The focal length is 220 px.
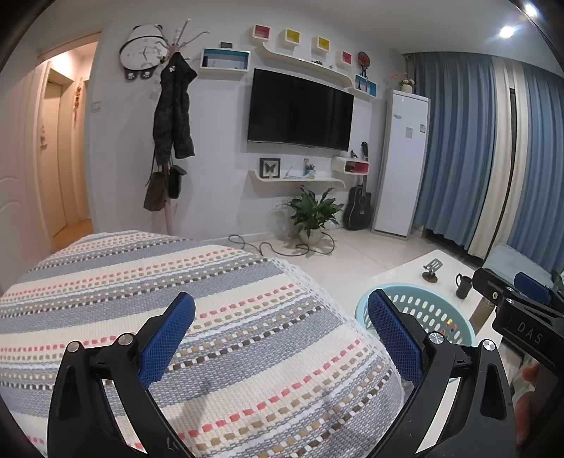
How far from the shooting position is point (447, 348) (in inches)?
2.03

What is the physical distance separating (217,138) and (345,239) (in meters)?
1.546

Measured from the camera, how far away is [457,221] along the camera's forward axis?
6.156ft

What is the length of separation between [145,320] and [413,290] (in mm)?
507

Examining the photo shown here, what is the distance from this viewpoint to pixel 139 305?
21.4 centimetres

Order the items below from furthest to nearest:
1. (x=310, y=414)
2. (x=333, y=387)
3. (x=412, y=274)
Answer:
(x=412, y=274)
(x=333, y=387)
(x=310, y=414)

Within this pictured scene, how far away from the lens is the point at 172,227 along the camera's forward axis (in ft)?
4.616

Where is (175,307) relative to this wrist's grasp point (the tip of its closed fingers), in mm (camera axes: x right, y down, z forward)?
(-48, -1, -45)

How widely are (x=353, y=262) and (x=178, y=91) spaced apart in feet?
5.856

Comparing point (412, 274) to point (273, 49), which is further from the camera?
point (273, 49)

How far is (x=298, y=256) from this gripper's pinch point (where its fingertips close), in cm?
167.6

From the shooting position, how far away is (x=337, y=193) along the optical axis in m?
2.265

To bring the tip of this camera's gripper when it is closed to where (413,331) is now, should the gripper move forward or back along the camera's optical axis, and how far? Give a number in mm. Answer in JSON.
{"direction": "back", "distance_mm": 63}

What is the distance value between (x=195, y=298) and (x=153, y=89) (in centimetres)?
163.5

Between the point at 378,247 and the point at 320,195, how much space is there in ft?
2.620

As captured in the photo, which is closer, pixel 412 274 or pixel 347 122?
pixel 412 274

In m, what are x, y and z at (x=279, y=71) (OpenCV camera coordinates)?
(-0.020, -1.369, 1.471)

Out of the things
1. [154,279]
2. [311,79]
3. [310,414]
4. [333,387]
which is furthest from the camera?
[311,79]

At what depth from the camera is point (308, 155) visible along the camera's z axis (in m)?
1.927

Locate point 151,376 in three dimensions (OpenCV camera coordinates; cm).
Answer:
(-4.8, 5.3, 5.6)

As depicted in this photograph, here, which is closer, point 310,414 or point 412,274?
point 310,414

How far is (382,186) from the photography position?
2203 millimetres

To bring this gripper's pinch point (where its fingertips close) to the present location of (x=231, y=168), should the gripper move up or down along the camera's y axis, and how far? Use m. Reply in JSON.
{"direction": "up", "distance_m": 0.553}

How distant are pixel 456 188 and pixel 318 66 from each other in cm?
195.4

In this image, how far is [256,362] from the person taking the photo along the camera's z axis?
0.182 meters

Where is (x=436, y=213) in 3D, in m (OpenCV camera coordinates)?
(1.871, -0.239, 2.140)

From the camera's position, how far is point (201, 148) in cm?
147.8
